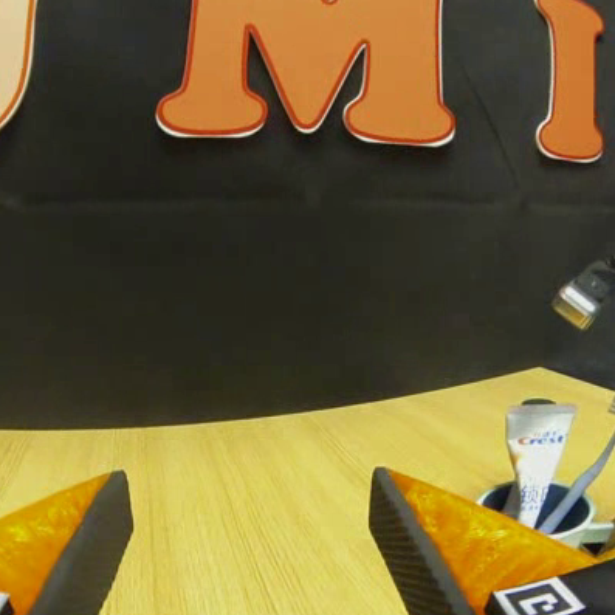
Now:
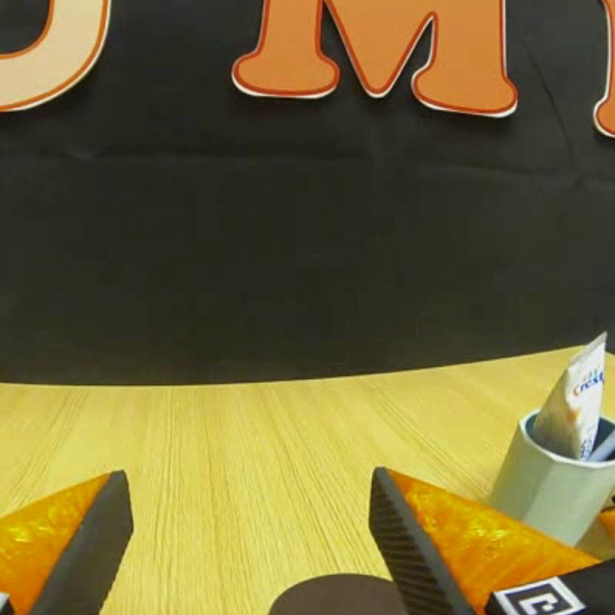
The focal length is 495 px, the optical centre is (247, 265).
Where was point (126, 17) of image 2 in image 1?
[49, 57]
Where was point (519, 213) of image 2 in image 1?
[460, 241]
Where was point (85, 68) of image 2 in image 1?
[9, 112]
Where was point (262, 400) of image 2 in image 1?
[204, 441]
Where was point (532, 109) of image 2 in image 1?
[470, 135]
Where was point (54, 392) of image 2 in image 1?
out of view
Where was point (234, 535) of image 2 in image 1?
[173, 582]
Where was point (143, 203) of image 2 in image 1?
[71, 248]
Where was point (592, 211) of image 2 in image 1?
[536, 235]
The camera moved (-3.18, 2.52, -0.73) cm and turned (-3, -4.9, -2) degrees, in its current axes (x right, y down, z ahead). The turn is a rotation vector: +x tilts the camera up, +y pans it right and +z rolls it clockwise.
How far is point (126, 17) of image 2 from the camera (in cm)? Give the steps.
Match in image 1: (49, 57)
Lens distortion: too large to triangulate
Depth ≈ 48.1 cm
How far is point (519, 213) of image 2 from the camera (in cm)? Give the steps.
Match in image 1: (460, 241)
Lens distortion: too large to triangulate
Depth ≈ 63.7 cm
